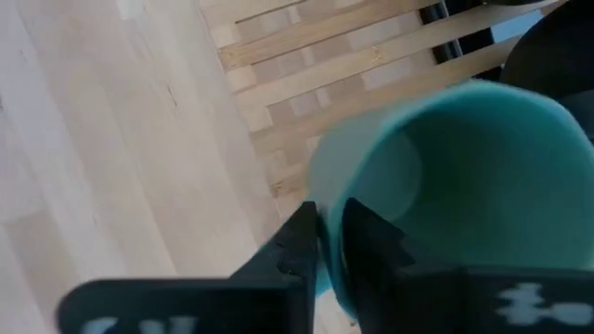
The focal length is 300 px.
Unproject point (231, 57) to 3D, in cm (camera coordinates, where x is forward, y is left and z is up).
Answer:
(17.4, 3.8, 6.3)

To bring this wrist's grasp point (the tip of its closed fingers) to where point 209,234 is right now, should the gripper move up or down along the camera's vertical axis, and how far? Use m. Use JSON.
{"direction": "down", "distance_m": 0.057}

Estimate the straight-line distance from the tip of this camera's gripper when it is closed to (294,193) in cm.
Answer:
7.0

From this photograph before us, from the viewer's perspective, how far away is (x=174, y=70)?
0.330 m

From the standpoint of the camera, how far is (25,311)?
0.312 m

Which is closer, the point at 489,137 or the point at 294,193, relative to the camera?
the point at 489,137

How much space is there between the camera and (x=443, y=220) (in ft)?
0.459

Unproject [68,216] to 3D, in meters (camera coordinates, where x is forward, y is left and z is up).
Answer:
(0.317, 0.243, -0.053)

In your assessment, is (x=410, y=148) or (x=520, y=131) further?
(x=410, y=148)

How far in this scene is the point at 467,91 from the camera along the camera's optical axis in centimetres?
8.5

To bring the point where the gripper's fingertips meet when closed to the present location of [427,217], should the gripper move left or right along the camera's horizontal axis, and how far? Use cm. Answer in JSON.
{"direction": "right", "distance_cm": 5.3}

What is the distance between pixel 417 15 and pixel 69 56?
0.342m

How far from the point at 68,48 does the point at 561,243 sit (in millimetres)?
422

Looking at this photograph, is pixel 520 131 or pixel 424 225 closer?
pixel 520 131

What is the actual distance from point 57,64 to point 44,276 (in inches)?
8.81

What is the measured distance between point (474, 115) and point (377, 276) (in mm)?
74

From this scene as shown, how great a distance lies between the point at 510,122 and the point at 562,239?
1.68 inches

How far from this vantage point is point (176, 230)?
33.1cm

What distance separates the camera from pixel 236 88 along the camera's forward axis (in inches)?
6.89

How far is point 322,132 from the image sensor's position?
179 millimetres

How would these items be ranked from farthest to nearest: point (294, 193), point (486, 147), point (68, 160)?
point (68, 160)
point (294, 193)
point (486, 147)

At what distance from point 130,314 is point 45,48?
1.301 feet

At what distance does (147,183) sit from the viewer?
32.7cm

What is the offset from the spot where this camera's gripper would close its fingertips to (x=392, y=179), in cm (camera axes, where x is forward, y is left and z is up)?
(4.0, -3.7, 1.2)

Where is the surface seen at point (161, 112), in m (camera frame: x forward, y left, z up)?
(0.329, 0.149, 0.059)

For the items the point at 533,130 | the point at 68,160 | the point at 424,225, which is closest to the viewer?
the point at 533,130

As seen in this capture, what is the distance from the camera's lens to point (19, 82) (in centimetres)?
31.0
